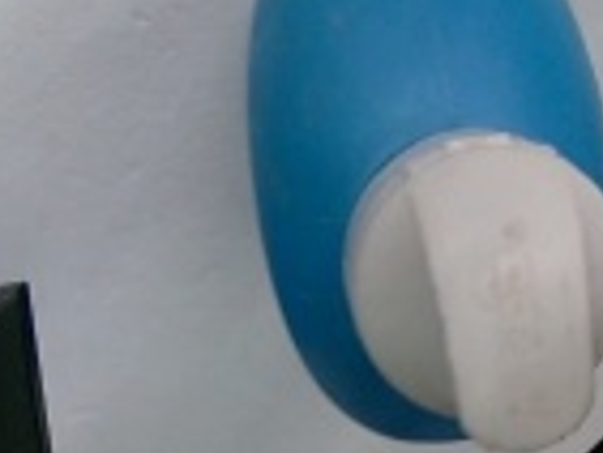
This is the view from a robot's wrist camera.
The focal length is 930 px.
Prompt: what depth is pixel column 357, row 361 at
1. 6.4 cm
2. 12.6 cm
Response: 2. 12.6 cm

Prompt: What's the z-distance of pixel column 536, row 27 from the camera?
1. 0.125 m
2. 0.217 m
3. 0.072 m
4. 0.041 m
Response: 1. 0.125 m

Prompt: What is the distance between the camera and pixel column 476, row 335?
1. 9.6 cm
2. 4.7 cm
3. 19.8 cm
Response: 1. 9.6 cm

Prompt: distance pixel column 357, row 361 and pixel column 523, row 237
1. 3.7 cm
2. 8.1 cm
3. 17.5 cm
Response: 1. 3.7 cm

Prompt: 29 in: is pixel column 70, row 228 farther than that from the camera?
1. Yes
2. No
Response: 2. No

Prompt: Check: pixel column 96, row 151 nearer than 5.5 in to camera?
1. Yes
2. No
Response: 2. No

